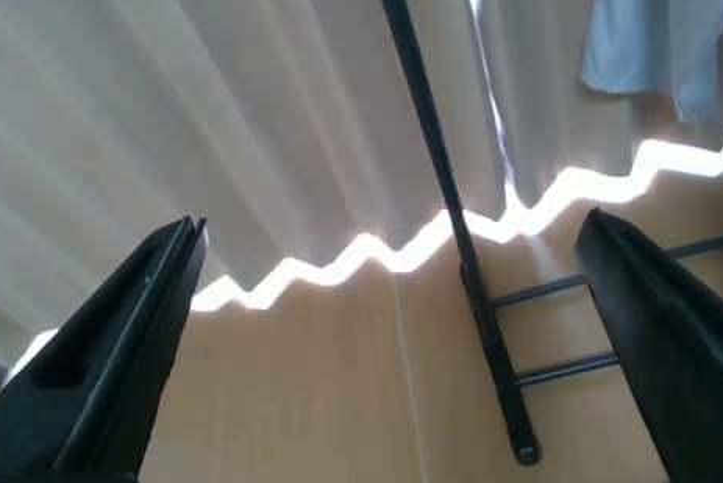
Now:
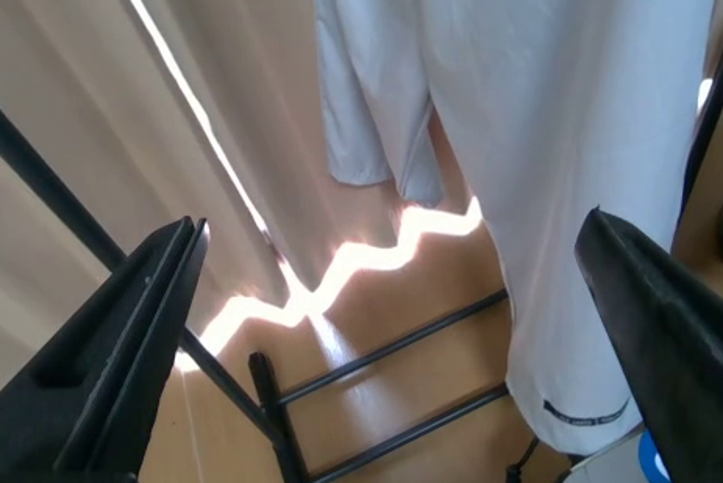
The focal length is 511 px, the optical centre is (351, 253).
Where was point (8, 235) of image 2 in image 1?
[283, 106]
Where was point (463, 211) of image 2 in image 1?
[713, 146]
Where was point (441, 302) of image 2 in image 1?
[676, 235]
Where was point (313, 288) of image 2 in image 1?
[530, 205]
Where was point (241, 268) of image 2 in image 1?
[466, 174]
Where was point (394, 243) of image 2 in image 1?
[626, 172]
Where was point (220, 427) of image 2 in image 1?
[427, 320]
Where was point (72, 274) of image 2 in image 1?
[321, 155]
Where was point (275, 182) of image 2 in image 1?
[525, 81]
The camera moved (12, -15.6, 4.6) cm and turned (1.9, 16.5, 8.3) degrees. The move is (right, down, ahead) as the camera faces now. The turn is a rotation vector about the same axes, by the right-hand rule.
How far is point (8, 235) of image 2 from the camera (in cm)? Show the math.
Same point in image 1: (283, 106)
Lens distortion: small
With the camera's turn undone = (283, 106) rotated by (-1.9, -16.5, -8.3) degrees = (103, 135)
Shift in y = 135 − 235 = -100 px
Pixels from centre = 135 − 253 = -118 px
Depth = (focal length × move down − pixels from centre × move ahead) / shift = (511 × (-15.6) − (-118) × 4.6) / (-100) = (-7971.6 − (-542.8)) / (-100) = -7428.8 / (-100) = 74.3 cm
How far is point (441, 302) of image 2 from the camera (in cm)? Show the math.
Same point in image 1: (676, 235)
Lens distortion: small
With the camera's turn undone = (676, 235) rotated by (-1.9, -16.5, -8.3) degrees = (493, 222)
Shift in y = 222 − 302 = -80 px
Pixels from centre = 222 − 253 = -31 px
Depth = (focal length × move down − pixels from centre × move ahead) / shift = (511 × (-15.6) − (-31) × 4.6) / (-80) = (-7971.6 − (-142.6)) / (-80) = -7829 / (-80) = 97.9 cm
